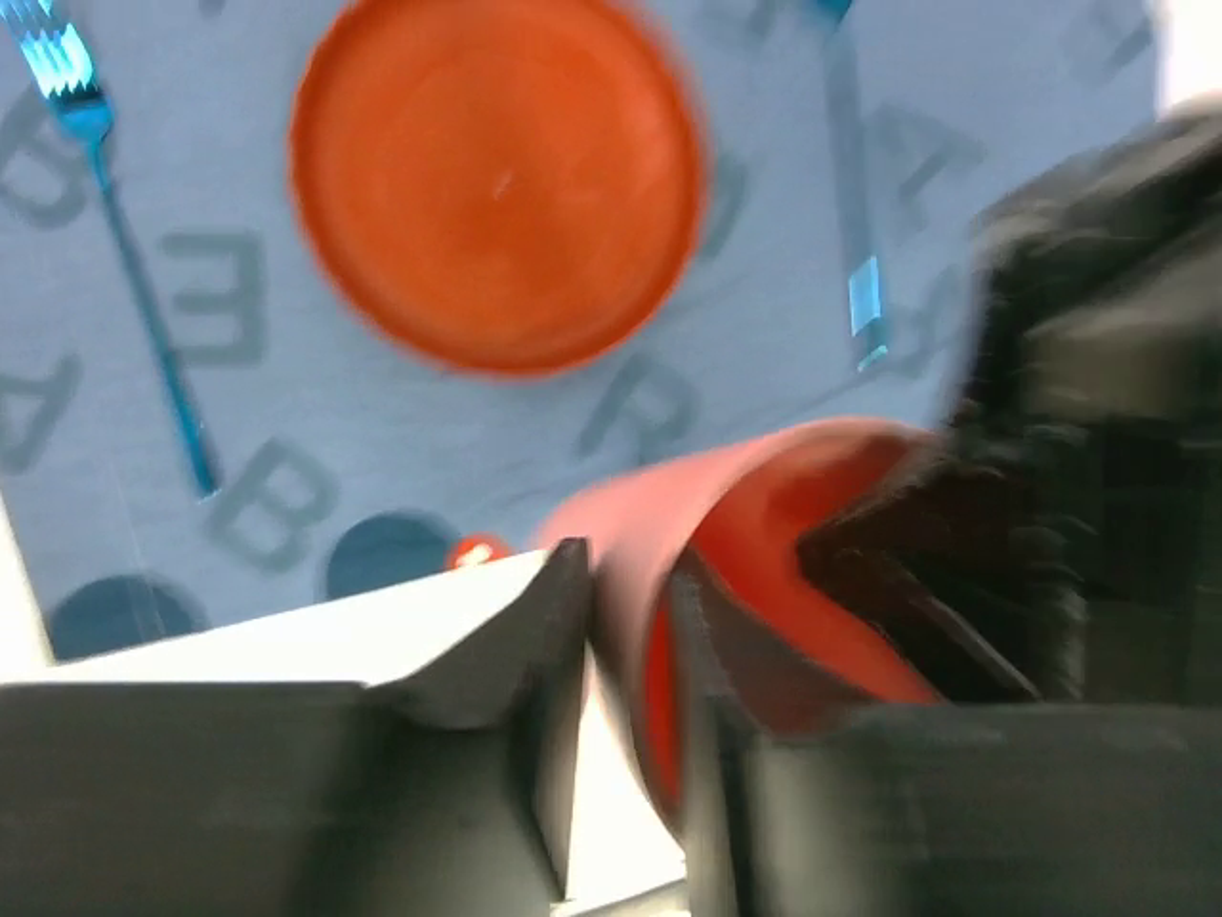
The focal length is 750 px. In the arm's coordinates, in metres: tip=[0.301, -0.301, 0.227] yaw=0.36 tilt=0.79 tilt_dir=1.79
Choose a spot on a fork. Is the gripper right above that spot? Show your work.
Fork: pixel (58, 56)
Going straight down, the gripper lands at: (571, 460)
Offset right in the picture ≈ -0.212 m
Offset up in the picture ≈ 0.173 m
Picture right, in the arm's axes = (cos(yaw), sin(yaw)) = (cos(0.36), sin(0.36)) = (0.936, 0.352)
Picture up, in the arm's axes = (-sin(yaw), cos(yaw)) = (-0.352, 0.936)
Move = offset right * picture right + offset up * picture up = -0.212 * (0.936, 0.352) + 0.173 * (-0.352, 0.936) = (-0.259, 0.087) m
Goal = tip + move = (0.301, -0.301) + (-0.259, 0.087) = (0.042, -0.214) m
Distance to move = sqrt((-0.259)^2 + 0.087^2) = 0.273 m
Lined up (within 0.02 m)? 0.273 >= 0.02, so no
